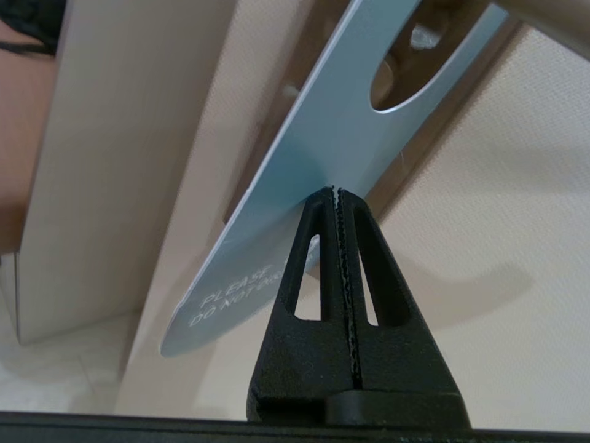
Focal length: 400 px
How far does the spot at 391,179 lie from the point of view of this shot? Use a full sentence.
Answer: Measured from the camera, the spot at 391,179 is 18.5 centimetres away.
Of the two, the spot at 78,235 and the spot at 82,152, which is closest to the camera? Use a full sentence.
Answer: In this photo, of the spot at 78,235 and the spot at 82,152, the one closer to the camera is the spot at 82,152.
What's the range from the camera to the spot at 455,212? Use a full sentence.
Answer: The spot at 455,212 has a depth from the camera of 18.3 centimetres.
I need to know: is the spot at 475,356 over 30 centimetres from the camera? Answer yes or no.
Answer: No
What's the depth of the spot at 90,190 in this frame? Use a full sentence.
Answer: The distance from the camera to the spot at 90,190 is 75.6 centimetres.
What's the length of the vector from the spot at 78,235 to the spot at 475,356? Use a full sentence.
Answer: Between the spot at 78,235 and the spot at 475,356, the distance is 81.0 centimetres.
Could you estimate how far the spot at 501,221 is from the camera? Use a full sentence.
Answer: The depth at the spot at 501,221 is 17.8 centimetres.
